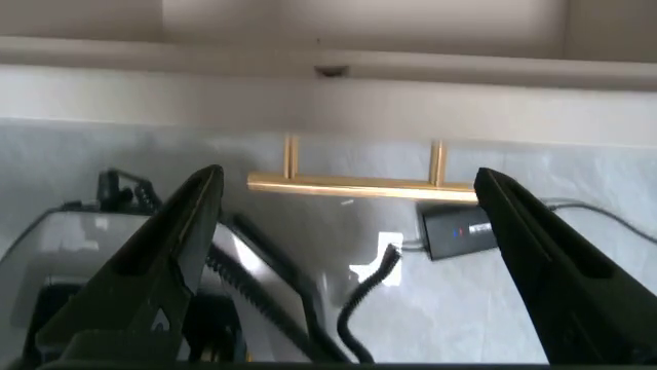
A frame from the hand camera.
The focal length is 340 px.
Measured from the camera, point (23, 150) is 69.4 cm away.
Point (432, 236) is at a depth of 69.4 cm.
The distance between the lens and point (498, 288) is 73.1 cm.
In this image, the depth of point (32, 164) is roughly 69.7 cm.
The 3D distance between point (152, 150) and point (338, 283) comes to 48.3 cm.
